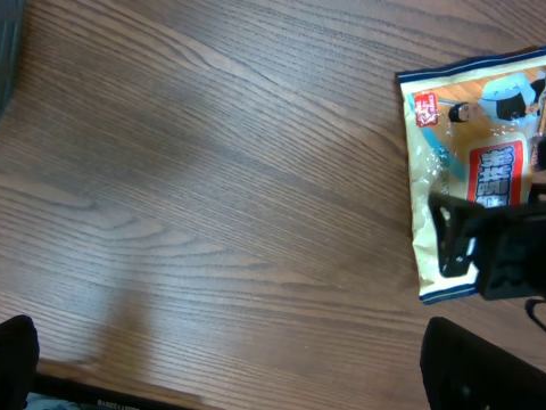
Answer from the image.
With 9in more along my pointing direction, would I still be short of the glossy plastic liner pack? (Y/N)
Y

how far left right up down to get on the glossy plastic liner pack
9.4in to the right and 0.4in up

